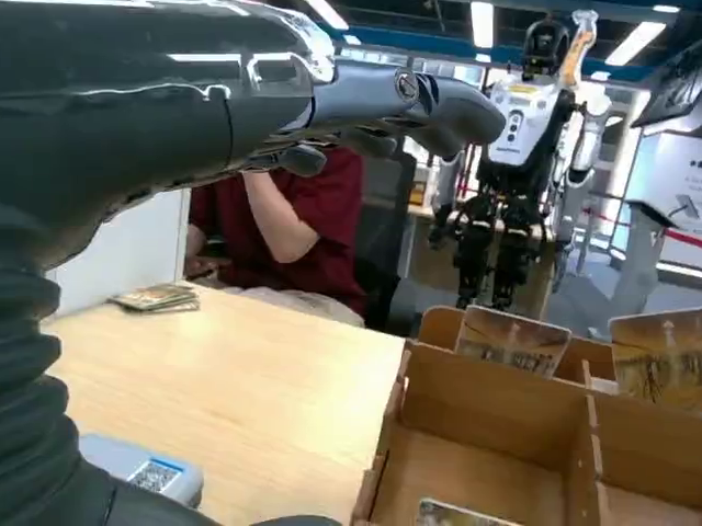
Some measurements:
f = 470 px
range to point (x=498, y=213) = 199.2 cm
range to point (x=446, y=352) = 25.9 cm
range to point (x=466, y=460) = 26.4 cm
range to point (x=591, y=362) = 26.5 cm
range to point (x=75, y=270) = 52.3 cm
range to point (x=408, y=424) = 28.2 cm
